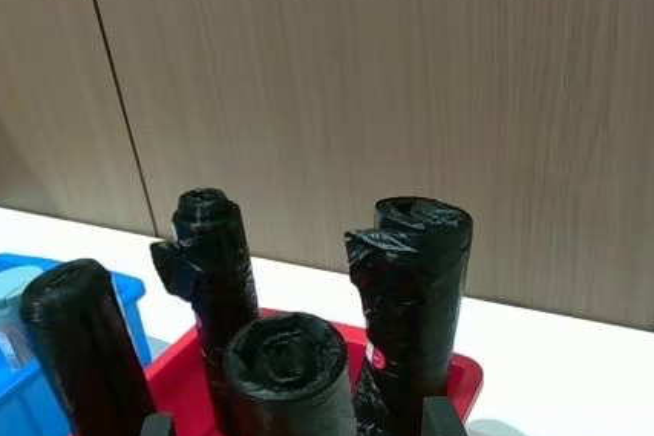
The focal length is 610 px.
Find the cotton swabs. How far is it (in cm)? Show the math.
Position in the image: (2, 311)
Edge pixels: (2, 353), (11, 267)
Apparent size = sqrt((11 - 2)**2 + (353 - 267)**2) = 86 px
Real size ~ 6.4 cm
Depth = focal length * real size / apparent size = 610 * 6.4 / 86 = 45.4 cm
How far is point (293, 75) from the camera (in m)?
0.495
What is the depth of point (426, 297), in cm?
26.9
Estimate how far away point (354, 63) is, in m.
0.461
